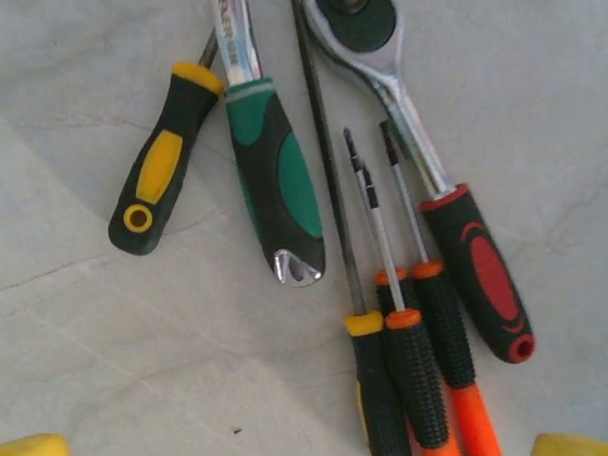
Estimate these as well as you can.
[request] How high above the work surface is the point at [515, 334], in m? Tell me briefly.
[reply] It's 0.018 m up.
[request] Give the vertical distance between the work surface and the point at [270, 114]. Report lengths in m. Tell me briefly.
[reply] It's 0.019 m up.
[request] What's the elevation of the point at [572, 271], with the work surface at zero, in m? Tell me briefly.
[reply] It's 0.000 m up.
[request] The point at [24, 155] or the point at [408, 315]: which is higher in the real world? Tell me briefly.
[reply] The point at [408, 315] is higher.
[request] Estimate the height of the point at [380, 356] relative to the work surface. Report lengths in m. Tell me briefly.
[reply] It's 0.016 m up.
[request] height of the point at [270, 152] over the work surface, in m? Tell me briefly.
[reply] It's 0.019 m up.
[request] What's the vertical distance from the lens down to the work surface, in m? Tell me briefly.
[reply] It's 0.169 m up.
